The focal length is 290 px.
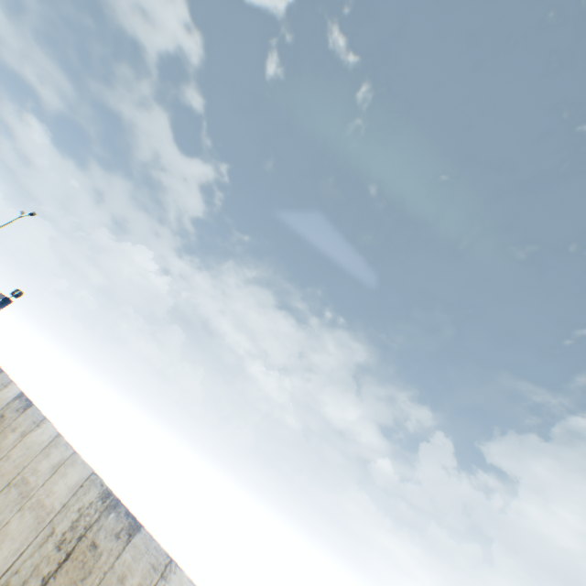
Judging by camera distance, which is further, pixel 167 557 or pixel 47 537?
pixel 47 537

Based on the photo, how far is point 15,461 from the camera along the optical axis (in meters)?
9.33

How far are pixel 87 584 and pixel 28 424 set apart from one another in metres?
6.37

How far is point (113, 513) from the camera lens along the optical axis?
7422 mm

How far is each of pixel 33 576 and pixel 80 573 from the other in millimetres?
1274

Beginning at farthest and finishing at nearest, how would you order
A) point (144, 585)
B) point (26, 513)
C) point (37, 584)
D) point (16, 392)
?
point (16, 392) > point (26, 513) > point (37, 584) > point (144, 585)

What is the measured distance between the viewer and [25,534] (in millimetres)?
7598

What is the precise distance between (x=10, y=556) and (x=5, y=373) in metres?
8.35

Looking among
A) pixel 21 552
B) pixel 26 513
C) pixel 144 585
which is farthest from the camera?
pixel 26 513

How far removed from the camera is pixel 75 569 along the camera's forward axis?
675 centimetres

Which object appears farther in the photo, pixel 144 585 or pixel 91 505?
pixel 91 505

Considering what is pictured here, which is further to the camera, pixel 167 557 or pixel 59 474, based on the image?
pixel 59 474

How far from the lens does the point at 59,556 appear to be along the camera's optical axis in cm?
702

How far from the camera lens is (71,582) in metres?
6.57

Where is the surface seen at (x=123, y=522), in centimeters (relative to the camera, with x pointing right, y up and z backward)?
(-418, -565, -721)

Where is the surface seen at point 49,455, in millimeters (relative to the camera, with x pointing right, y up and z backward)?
(-7590, -5075, -9148)

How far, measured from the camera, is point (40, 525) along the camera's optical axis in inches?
302

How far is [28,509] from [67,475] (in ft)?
3.50

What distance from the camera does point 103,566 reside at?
665 cm

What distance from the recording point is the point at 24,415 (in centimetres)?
1068

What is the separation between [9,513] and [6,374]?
6.99m

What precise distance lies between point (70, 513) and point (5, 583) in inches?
63.4

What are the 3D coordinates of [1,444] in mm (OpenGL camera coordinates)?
(-9914, -5152, -9961)
